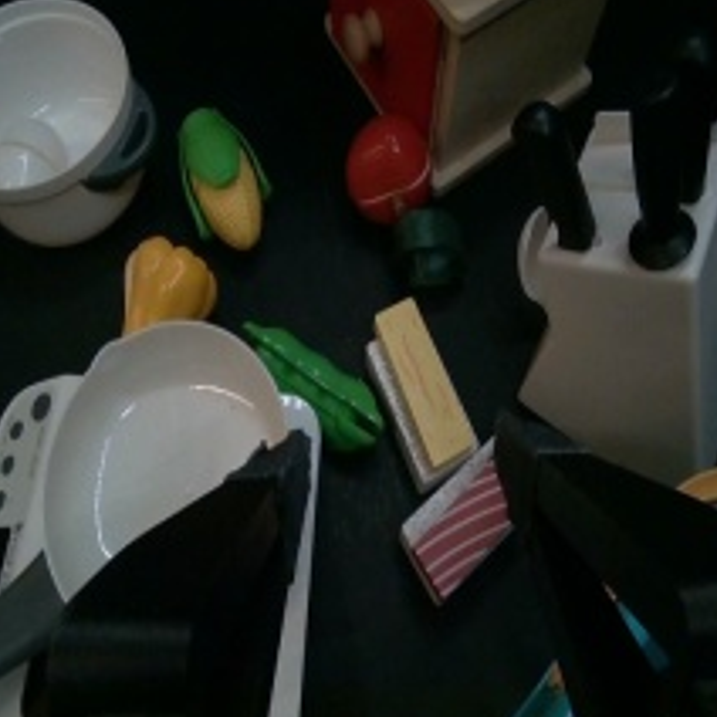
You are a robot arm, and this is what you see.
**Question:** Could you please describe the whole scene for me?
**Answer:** Several toy foods and kitchen items are spread over a dark surface, seen between two black gripper fingers. On the left are a white pot, a white pan, a corn cob and a yellow pepper, with a green pod-like vegetable and two blocks, one pale yellow on top and one striped, near the middle. A knife block with black handles stands on the right, and a wooden box with a red front is at the top beside a round red item.

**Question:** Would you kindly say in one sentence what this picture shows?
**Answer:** It shows a dimly lit collection of toy food and kitchenware on a dark surface, with a black gripper reaching in from the bottom.

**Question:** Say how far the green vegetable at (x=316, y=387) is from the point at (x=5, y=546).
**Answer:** 6.8 in.

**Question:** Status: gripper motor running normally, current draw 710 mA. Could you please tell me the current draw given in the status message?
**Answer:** 710 mA

